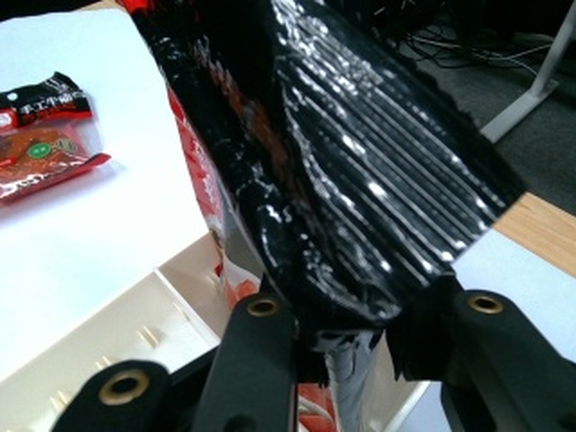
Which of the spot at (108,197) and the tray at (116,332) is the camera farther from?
the spot at (108,197)
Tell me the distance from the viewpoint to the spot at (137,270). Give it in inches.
11.0 in
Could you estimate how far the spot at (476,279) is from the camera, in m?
0.259 m
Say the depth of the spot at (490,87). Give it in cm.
149.1 cm
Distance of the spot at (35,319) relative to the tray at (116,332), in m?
0.083 m
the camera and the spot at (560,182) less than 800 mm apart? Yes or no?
no
